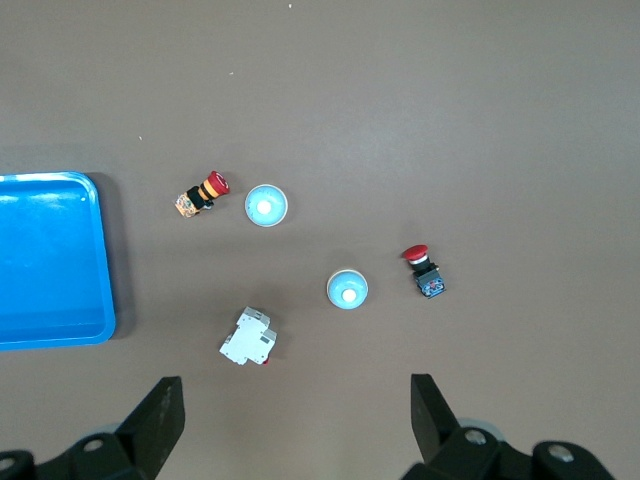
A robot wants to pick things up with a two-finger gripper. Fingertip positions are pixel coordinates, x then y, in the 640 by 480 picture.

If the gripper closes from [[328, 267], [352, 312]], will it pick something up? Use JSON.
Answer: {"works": true}

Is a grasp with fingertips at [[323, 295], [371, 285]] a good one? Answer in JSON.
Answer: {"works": true}

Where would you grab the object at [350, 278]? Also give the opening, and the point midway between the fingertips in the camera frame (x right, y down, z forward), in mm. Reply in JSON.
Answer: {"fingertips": [[322, 295], [371, 279]], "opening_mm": 80, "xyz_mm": [38, 72, 609]}

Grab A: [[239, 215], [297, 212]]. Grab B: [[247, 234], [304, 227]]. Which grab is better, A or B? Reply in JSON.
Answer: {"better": "A", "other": "slips"}

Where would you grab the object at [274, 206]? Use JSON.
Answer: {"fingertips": [[256, 179], [278, 229]]}

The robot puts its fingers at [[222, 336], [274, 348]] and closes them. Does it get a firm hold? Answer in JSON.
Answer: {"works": true}

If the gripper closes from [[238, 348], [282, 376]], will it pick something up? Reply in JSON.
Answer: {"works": false, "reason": "finger_hits_object"}

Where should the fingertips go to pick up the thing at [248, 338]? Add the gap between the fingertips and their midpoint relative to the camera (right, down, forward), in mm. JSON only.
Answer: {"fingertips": [[230, 322], [276, 349]], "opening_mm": 85, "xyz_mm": [-109, 151, 617]}

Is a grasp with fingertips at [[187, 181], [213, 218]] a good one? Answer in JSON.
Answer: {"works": true}

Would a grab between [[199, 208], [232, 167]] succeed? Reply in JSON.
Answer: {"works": false, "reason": "finger_hits_object"}

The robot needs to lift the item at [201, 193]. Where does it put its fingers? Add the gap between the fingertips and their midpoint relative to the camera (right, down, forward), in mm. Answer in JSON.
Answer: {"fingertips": [[193, 180], [217, 211]], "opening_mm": 57, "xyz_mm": [-177, -69, 585]}

